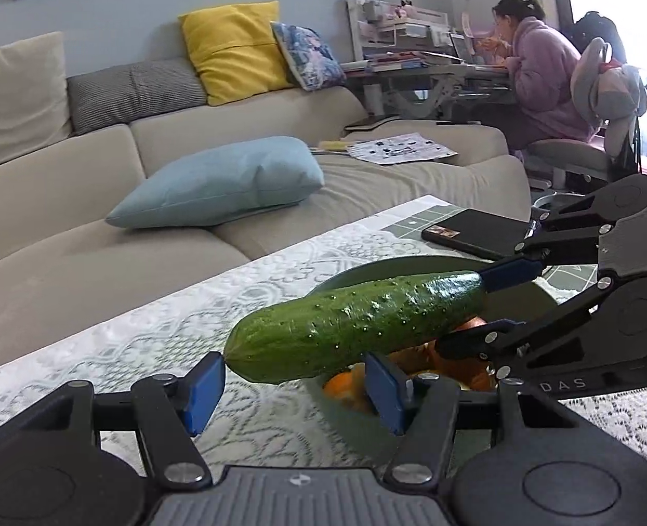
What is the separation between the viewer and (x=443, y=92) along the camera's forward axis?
150.7 centimetres

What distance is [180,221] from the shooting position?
2.448 feet

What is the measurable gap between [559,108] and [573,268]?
1220 mm

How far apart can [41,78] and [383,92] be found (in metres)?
1.437

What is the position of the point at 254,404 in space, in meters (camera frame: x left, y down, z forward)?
(0.057, 0.119, 0.307)

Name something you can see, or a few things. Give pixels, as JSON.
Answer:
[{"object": "lace cloth", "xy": [100, 368]}]

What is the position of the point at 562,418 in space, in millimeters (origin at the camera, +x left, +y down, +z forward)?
(-55, 35, 71)

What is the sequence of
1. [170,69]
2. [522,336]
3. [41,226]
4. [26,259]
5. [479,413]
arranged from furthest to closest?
[170,69] → [41,226] → [26,259] → [522,336] → [479,413]

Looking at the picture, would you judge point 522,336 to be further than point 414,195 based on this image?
No

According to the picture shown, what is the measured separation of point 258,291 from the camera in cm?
49.5

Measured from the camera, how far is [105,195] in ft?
3.408

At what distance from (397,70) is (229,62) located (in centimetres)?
66.4

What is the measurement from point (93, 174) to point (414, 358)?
1142 millimetres

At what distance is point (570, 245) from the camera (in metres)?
0.179

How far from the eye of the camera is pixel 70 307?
19.63 inches

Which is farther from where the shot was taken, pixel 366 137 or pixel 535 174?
pixel 535 174

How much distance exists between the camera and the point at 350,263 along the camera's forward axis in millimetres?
537

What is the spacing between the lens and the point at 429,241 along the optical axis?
57.6 cm
